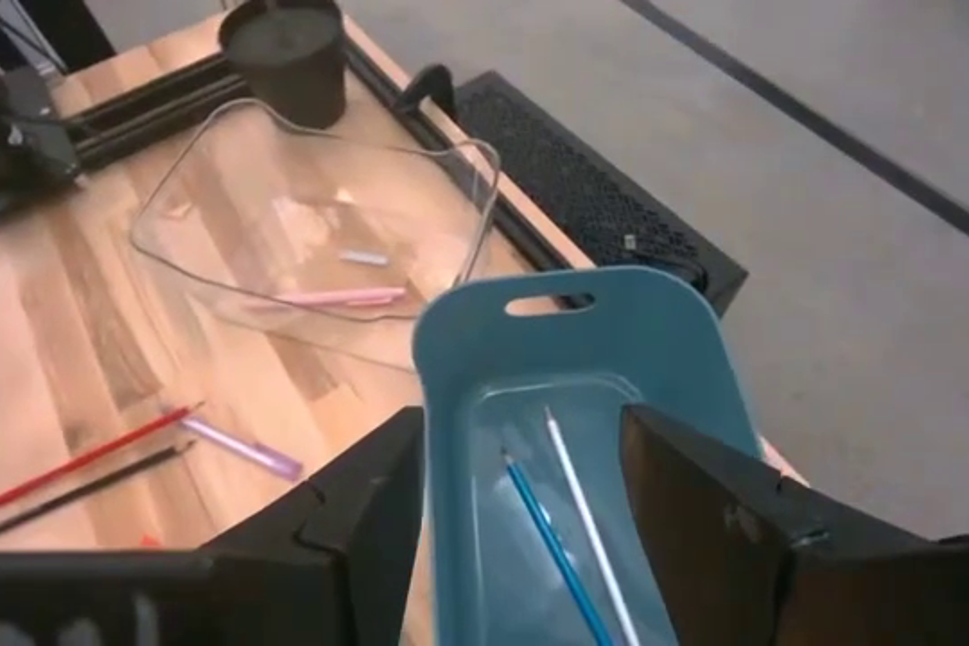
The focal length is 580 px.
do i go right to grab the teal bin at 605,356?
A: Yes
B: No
A

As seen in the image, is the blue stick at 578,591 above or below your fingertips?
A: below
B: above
A

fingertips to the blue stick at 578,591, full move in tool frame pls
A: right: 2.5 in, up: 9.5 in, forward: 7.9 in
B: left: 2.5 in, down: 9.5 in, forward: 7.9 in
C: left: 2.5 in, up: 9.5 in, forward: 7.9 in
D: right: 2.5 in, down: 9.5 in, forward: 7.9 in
D

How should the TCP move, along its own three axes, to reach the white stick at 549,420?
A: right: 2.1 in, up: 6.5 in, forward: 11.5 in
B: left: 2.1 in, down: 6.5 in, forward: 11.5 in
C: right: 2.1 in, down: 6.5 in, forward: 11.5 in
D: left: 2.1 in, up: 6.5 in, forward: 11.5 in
C

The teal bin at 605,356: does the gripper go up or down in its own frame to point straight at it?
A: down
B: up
A

